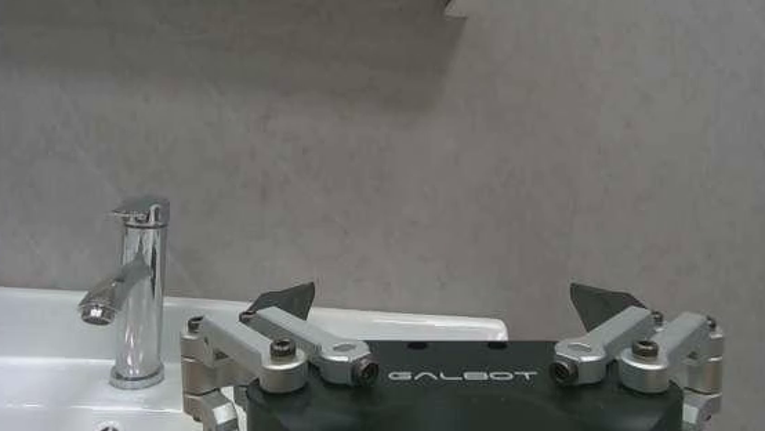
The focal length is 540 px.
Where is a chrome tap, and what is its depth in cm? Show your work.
Pixel: (141, 292)
Endpoints: (118, 387), (126, 200)
Span in pixels = √((126 - 118)² + (387 - 200)²) = 187 px
Physical span ≈ 19.1 cm
Distance from the camera = focal length · physical span / span in pixels = 540 · 19.1 / 187 = 55.2 cm
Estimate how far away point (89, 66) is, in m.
0.595
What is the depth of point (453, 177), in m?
0.660
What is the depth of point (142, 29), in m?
0.601
